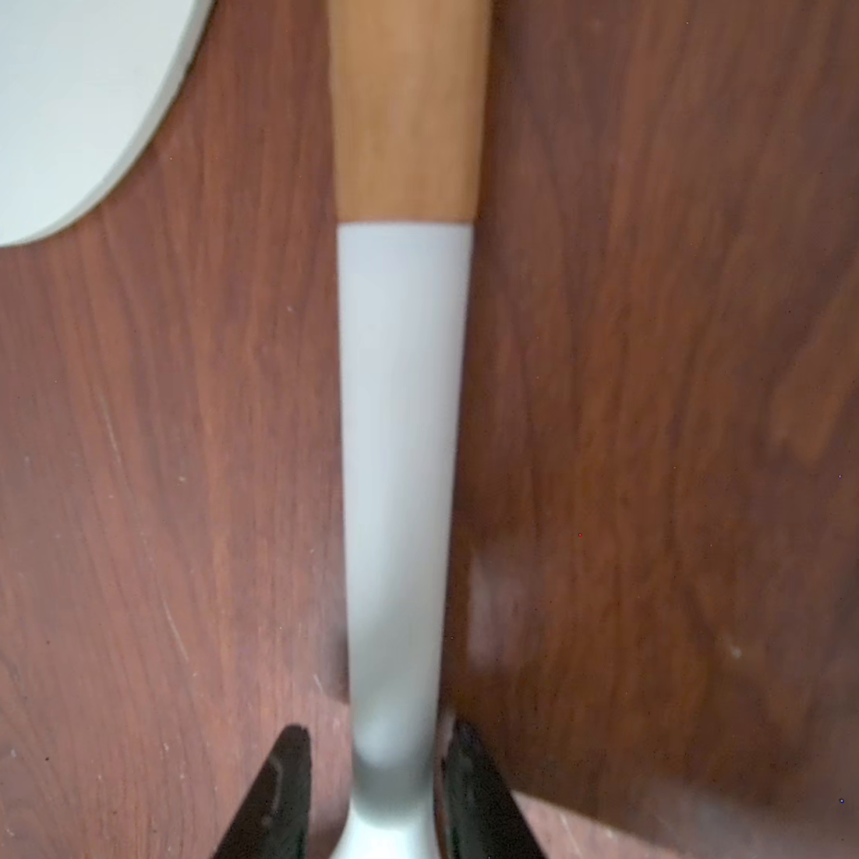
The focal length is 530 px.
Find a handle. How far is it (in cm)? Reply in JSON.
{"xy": [410, 49], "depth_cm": 5.7}
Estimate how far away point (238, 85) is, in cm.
7.8
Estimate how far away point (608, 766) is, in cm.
8.5
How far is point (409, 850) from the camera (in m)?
0.093
